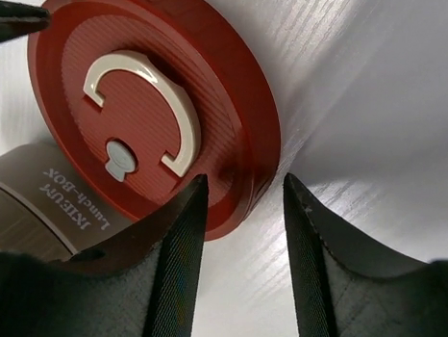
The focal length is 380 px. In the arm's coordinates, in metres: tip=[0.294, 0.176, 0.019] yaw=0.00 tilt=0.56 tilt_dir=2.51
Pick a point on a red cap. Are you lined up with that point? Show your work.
Red cap: pixel (145, 79)
Where the gripper would land: (244, 179)
Gap right in the picture ≈ -0.035 m
Gap up in the picture ≈ 0.039 m
Picture right, in the arm's axes = (cos(yaw), sin(yaw)) = (cos(0.00), sin(0.00)) = (1.000, 0.000)
Picture up, in the arm's axes = (-sin(yaw), cos(yaw)) = (0.000, 1.000)
Move = gap right × picture right + gap up × picture up = -0.035 × (1.000, 0.000) + 0.039 × (0.000, 1.000) = (-0.035, 0.039) m
Goal = tip + move = (0.294, 0.176) + (-0.035, 0.039) = (0.259, 0.215) m
Distance to move = √((-0.035)² + 0.039²) = 0.052 m
Lined up (within 0.02 m)? 0.052 ≥ 0.02, so no
